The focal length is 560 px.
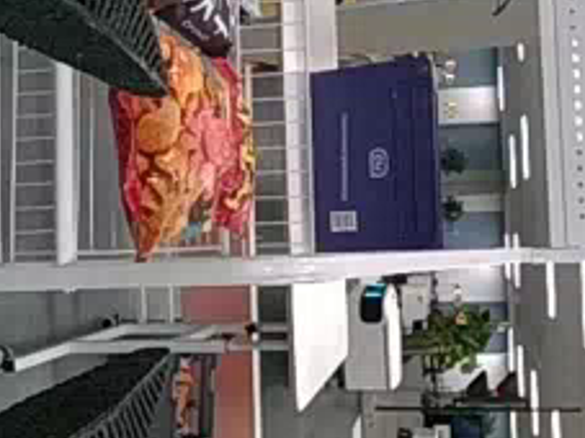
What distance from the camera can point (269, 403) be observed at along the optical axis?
11.055 ft

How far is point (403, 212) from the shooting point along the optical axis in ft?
4.546

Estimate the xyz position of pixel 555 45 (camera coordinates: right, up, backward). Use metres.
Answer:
(0.267, 0.178, -0.534)

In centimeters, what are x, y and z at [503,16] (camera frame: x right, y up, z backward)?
(94.5, 91.1, -238.8)

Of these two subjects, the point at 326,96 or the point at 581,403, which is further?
the point at 581,403

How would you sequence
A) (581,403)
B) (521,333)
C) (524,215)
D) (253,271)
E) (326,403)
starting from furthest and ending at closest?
1. (521,333)
2. (524,215)
3. (581,403)
4. (326,403)
5. (253,271)

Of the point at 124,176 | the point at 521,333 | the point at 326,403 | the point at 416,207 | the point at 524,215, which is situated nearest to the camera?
the point at 124,176

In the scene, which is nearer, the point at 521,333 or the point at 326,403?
the point at 326,403

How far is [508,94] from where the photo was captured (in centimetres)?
672.8

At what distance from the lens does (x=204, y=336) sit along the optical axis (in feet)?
5.745

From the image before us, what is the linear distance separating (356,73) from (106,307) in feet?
3.844

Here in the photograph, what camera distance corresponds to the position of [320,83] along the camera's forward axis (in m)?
1.473

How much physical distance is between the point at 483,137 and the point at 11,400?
6.519 m

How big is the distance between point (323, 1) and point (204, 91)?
53.04 inches

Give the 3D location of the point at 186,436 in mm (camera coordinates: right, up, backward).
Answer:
(-355, -754, -2015)

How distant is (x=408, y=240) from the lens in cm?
137.7

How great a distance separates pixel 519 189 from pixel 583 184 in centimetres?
675.7

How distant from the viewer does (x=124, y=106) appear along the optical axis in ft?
1.281

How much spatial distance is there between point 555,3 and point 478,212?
6983 mm

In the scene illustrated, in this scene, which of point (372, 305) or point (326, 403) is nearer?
point (372, 305)

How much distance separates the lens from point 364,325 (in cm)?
372.6

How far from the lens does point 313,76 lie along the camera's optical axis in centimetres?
147.8

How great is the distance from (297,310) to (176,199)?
3.213 ft
